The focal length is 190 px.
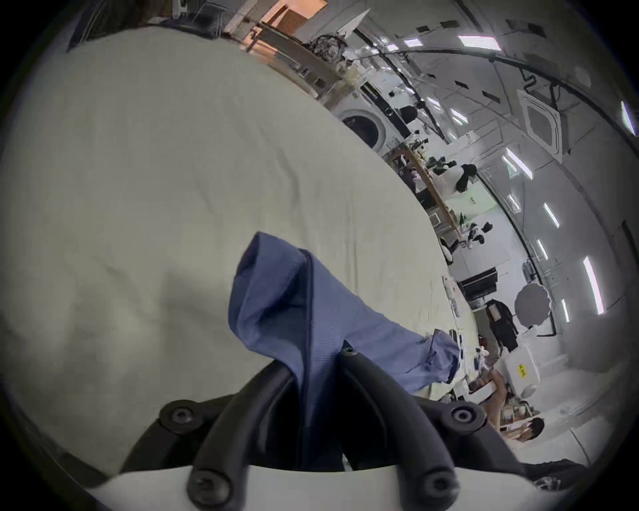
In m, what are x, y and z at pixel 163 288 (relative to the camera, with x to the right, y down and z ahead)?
(-0.136, 0.028, 0.127)

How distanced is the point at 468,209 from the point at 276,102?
219.63 inches

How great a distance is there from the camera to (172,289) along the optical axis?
133mm

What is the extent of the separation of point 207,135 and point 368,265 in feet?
1.210

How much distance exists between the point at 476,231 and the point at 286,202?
4.519 m

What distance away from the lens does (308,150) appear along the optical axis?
404 mm

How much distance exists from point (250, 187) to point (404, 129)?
61.48 inches

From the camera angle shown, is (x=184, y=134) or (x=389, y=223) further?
(x=389, y=223)

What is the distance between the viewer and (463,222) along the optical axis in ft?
11.278

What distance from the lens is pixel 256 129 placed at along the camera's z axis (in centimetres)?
29.6

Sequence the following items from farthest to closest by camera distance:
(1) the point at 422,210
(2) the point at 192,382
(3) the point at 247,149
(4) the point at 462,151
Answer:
(4) the point at 462,151 > (1) the point at 422,210 > (3) the point at 247,149 > (2) the point at 192,382

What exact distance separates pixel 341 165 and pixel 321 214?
25.8 cm

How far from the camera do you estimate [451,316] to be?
73.9cm

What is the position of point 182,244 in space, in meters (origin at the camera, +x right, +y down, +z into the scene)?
(-0.132, -0.011, 0.153)

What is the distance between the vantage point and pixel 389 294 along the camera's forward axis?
393 millimetres

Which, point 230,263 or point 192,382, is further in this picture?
point 230,263

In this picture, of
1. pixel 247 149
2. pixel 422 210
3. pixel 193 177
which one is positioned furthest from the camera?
pixel 422 210

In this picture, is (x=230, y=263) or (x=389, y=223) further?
(x=389, y=223)

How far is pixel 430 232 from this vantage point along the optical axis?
1.099 metres

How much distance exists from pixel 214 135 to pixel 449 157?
7.447m

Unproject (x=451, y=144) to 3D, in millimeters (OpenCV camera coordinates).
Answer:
(4743, -4033, 4991)

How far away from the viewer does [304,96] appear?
647 millimetres

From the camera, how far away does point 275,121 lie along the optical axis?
0.358m
